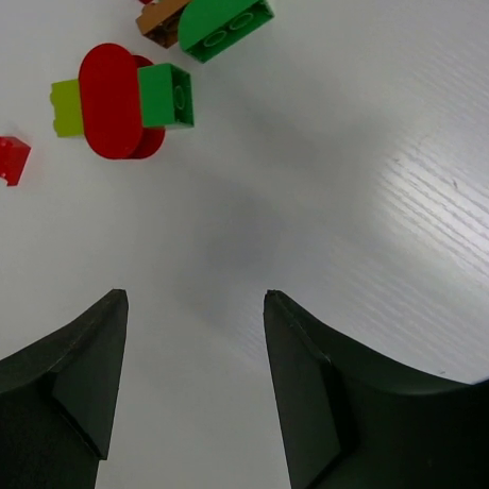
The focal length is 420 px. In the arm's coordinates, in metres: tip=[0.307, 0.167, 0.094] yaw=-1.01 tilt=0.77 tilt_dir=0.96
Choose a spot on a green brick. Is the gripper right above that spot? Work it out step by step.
Green brick: at (165, 82)
Spot straight below the gripper: (260, 247)
Offset right in the image ≈ -0.045 m
Offset up in the image ≈ 0.091 m
Image right, in the arm's axes = (cos(yaw), sin(yaw)) = (cos(-1.01), sin(-1.01)) = (0.532, -0.847)
Image up, in the arm's axes = (-sin(yaw), cos(yaw)) = (0.847, 0.532)
Move = offset right × image right + offset up × image up = -0.045 × (0.532, -0.847) + 0.091 × (0.847, 0.532) = (0.053, 0.087) m
Target = tip + move = (0.307, 0.167) + (0.053, 0.087) = (0.360, 0.254) m
Distance to move = √(0.053² + 0.087²) = 0.102 m
Lined up (within 0.02 m)? 0.102 ≥ 0.02, so no
